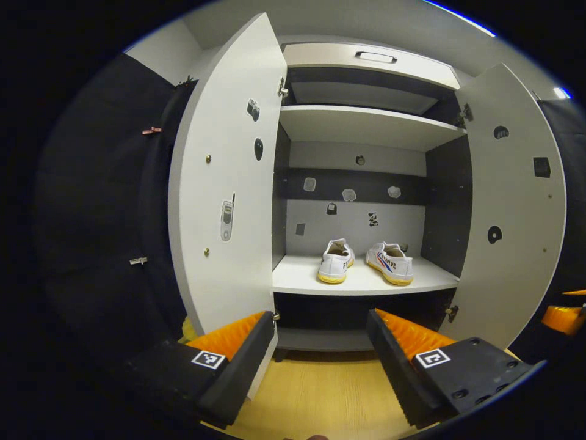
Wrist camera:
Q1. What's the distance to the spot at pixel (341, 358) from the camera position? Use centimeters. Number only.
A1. 43

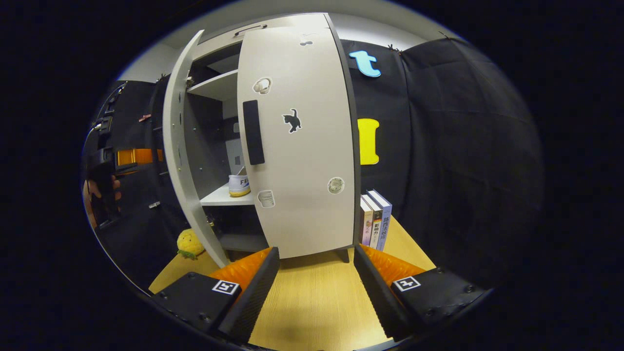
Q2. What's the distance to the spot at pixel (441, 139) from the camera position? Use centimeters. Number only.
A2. 62

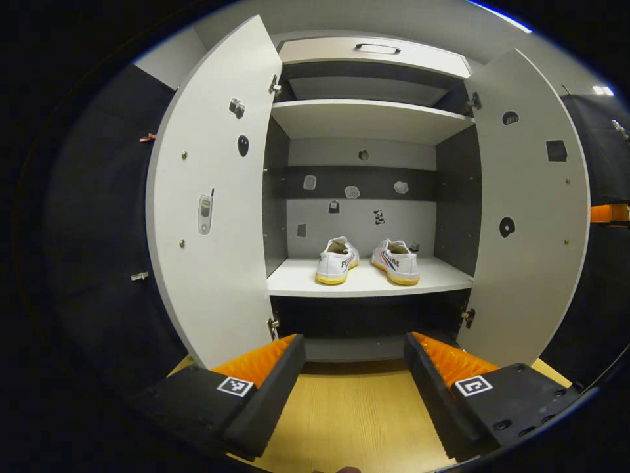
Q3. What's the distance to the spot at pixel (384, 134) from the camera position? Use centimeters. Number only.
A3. 55

